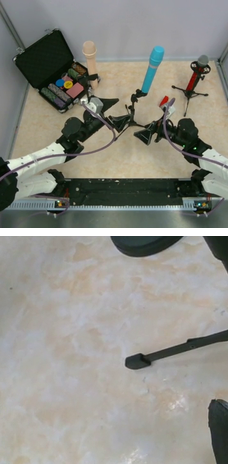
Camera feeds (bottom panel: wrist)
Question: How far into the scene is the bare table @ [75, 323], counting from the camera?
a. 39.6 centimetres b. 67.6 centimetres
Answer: a.

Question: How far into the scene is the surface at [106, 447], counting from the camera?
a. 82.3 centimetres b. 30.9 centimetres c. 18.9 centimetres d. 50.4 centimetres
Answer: b.

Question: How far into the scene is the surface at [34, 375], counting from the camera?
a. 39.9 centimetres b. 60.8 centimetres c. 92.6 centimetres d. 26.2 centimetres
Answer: a.

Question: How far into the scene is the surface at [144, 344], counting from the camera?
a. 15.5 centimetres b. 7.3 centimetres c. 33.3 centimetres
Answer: c.

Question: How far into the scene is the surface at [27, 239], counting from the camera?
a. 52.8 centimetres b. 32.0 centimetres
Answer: a.

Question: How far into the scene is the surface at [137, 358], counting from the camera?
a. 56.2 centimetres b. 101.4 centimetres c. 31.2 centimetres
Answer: c.

